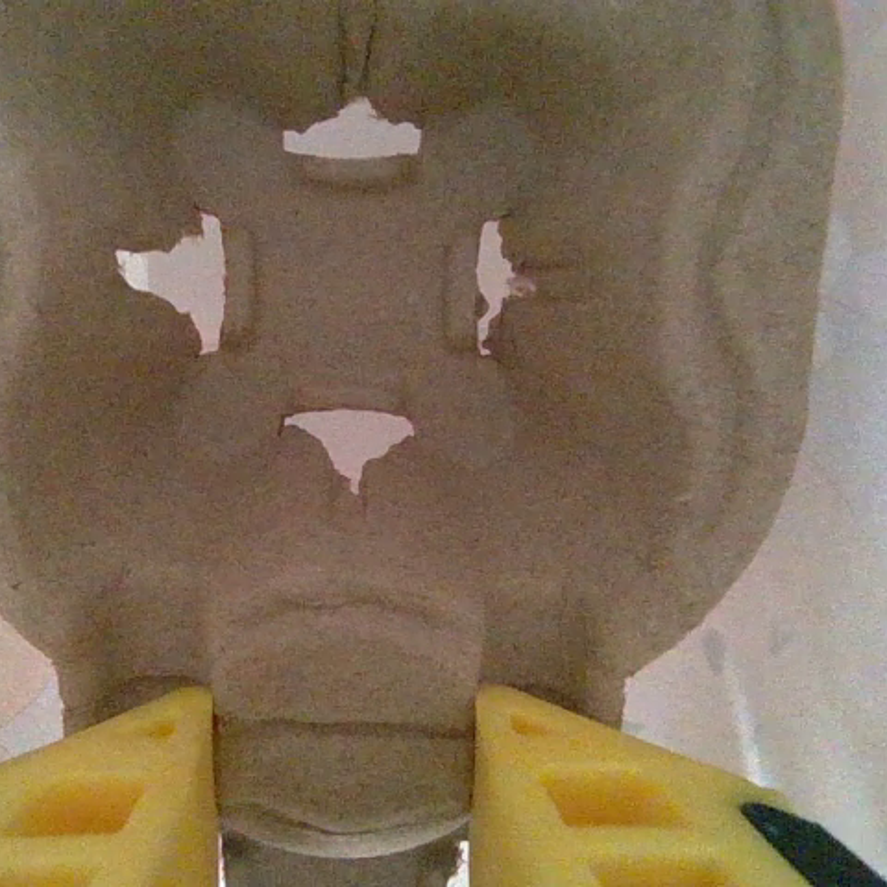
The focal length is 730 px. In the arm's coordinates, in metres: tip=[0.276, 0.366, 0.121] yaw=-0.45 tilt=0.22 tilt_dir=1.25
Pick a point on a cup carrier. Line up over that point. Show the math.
Cup carrier: at (340, 333)
Spot straight below the gripper: (345, 725)
Gap right in the image ≈ -0.001 m
Gap up in the image ≈ 0.048 m
Image right, in the arm's axes = (cos(yaw), sin(yaw)) = (cos(-0.45), sin(-0.45)) = (0.900, -0.435)
Image up, in the arm's axes = (-sin(yaw), cos(yaw)) = (0.435, 0.900)
Move = gap right × image right + gap up × image up = -0.001 × (0.900, -0.435) + 0.048 × (0.435, 0.900) = (0.020, 0.044) m
Target = tip + move = (0.276, 0.366) + (0.020, 0.044) = (0.296, 0.410) m
Distance to move = √(0.020² + 0.044²) = 0.048 m
Lined up already (within 0.02 m)? 0.048 ≥ 0.02, so no
